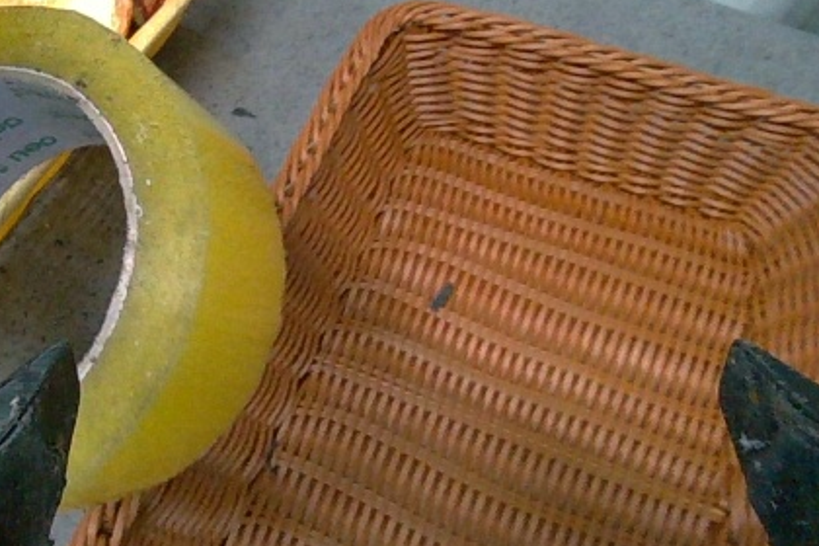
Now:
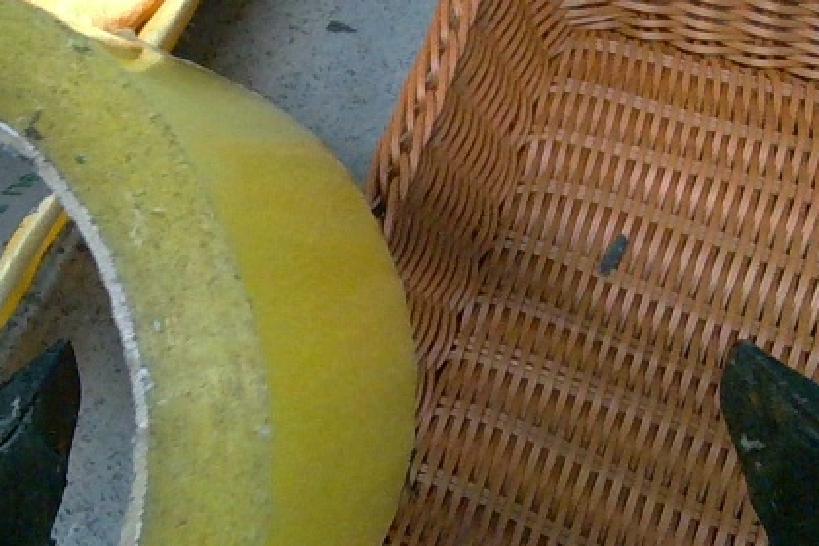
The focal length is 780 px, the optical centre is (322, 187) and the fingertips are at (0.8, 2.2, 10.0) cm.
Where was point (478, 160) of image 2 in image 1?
[344, 216]
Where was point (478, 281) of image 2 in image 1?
[337, 312]
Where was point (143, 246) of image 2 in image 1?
[143, 143]
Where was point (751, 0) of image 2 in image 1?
[551, 118]
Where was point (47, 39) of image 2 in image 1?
[94, 34]
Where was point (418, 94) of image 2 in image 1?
[301, 156]
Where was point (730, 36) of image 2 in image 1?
[536, 143]
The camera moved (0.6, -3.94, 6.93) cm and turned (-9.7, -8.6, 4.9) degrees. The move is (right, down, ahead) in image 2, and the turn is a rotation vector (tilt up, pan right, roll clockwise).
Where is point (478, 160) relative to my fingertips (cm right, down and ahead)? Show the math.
Match in image 1: (344, 216)
Lens distortion: small
With the camera's turn undone = (344, 216) rotated by (9.7, 8.6, -4.9) degrees = (460, 75)
Disparity in y = 75 - 160 = -85 px
Pixels from centre = 75 - 187 = -112 px
Depth = (focal length * move down - pixels from centre * move ahead) / disparity = (780 * (-3.94) - (-112) * 6.93) / (-85) = (-3073.2 - (-776.16)) / (-85) = -2297.04 / (-85) = 27.0 cm
Right of the camera = (x - centre x) * depth / focal length = (478 - 322) * 27.0 / 780 = 5.4 cm
Down from the camera = (y - centre y) * depth / focal length = (160 - 187) * 27.0 / 780 = -0.9 cm
From the fingertips = (right, down, depth) - fingertips = (5.4, -0.9, 27.0) - (0.8, 2.2, 10.0) = (4.6, -3.1, 17.0) cm
Would closing now pinch that exact spot? no
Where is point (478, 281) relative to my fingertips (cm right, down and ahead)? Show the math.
Match in image 1: (337, 312)
Lens distortion: small
With the camera's turn undone = (337, 312) rotated by (9.7, 8.6, -4.9) degrees = (460, 173)
Disparity in y = 173 - 281 = -108 px
Pixels from centre = 173 - 187 = -14 px
Depth = (focal length * move down - pixels from centre * move ahead) / disparity = (780 * (-3.94) - (-14) * 6.93) / (-108) = (-3073.2 - (-97.02)) / (-108) = -2976.18 / (-108) = 27.6 cm
Right of the camera = (x - centre x) * depth / focal length = (478 - 322) * 27.6 / 780 = 5.5 cm
Down from the camera = (y - centre y) * depth / focal length = (281 - 187) * 27.6 / 780 = 3.3 cm
From the fingertips = (right, down, depth) - fingertips = (5.5, 3.3, 27.6) - (0.8, 2.2, 10.0) = (4.7, 1.1, 17.6) cm
Would closing now pinch that exact spot? no
